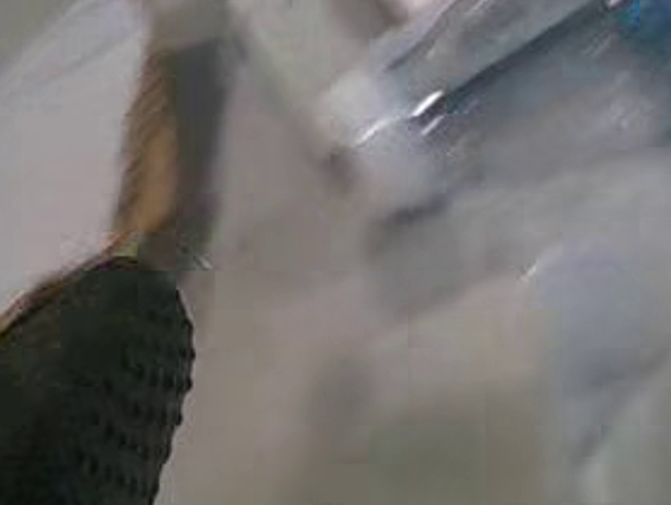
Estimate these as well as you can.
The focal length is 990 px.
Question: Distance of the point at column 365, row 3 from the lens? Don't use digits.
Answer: ten inches

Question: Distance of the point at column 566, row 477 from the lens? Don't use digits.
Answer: six inches

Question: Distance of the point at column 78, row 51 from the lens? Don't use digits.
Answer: ten inches

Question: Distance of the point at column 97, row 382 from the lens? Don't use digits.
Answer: three inches

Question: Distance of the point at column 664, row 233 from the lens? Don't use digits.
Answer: seven inches

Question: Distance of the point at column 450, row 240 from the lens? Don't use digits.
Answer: eight inches

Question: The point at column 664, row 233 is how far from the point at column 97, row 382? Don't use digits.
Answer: five inches

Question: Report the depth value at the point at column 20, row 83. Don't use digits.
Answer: ten inches

